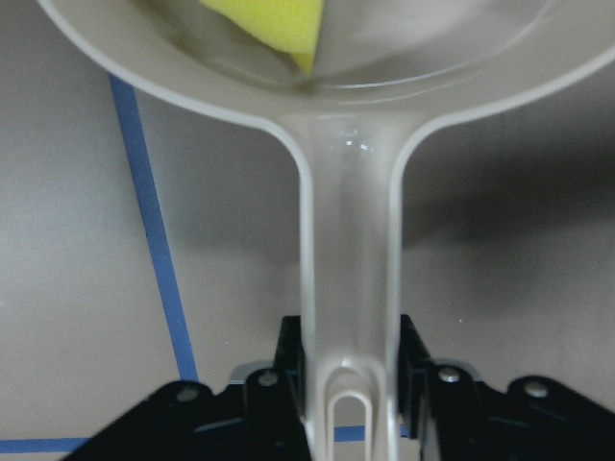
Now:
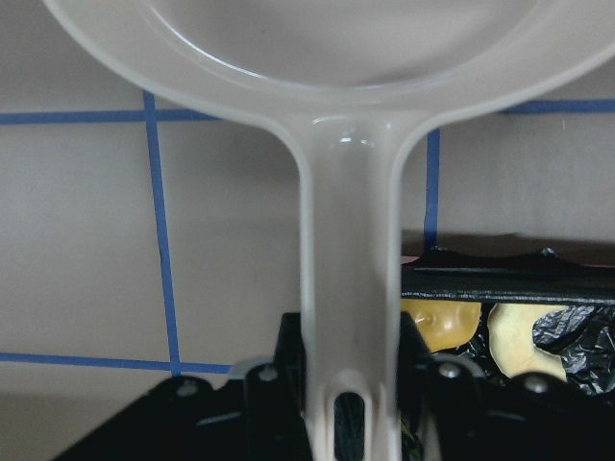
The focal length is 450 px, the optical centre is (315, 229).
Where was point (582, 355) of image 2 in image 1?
out of view
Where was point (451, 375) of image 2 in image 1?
on the gripper
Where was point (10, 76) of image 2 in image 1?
out of view
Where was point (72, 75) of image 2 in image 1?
[71, 389]
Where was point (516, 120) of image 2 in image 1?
out of view
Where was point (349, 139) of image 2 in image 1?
moved
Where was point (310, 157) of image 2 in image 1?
moved
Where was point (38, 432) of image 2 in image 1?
out of view
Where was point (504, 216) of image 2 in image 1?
out of view
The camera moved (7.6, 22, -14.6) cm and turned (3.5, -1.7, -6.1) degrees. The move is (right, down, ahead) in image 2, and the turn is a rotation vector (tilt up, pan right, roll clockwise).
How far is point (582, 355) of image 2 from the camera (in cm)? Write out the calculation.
Same point in image 1: out of view, so can't triangulate
Estimated depth ≈ 35.7 cm
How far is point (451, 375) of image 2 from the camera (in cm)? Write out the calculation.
Same point in image 1: it moves with the camera, so can't triangulate
Estimated depth ≈ 10.9 cm
